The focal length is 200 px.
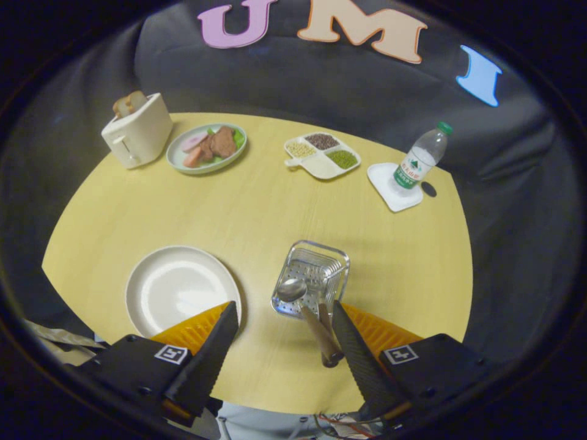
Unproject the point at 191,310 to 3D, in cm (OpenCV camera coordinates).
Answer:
(-16.2, 16.1, 25.5)

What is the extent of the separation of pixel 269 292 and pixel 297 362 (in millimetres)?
142

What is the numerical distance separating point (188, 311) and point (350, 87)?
0.690 meters

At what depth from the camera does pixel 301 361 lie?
0.234 metres

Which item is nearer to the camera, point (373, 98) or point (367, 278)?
point (367, 278)

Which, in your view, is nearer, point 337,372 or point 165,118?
point 337,372

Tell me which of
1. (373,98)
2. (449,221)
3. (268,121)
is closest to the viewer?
(449,221)

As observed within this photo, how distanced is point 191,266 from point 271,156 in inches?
12.62

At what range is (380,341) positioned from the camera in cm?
7.9

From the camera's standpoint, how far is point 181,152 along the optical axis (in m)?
0.433

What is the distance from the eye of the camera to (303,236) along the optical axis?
0.341 metres

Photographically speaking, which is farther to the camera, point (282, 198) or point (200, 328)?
point (282, 198)

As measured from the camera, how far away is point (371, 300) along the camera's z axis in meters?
0.289

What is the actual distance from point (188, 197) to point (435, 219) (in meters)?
0.545

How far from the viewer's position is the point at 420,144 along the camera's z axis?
28.8 centimetres

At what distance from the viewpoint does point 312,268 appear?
296 millimetres

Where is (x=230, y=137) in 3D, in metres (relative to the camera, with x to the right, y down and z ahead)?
(-0.152, -0.230, 0.432)

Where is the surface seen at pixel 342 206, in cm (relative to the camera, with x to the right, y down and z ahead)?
(9.4, -3.0, 37.8)

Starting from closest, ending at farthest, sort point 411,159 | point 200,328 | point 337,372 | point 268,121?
point 200,328
point 337,372
point 411,159
point 268,121

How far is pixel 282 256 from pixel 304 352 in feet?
0.606

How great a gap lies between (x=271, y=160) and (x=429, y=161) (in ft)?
1.090

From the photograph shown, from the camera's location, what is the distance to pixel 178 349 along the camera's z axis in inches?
2.35

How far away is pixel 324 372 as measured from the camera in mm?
224
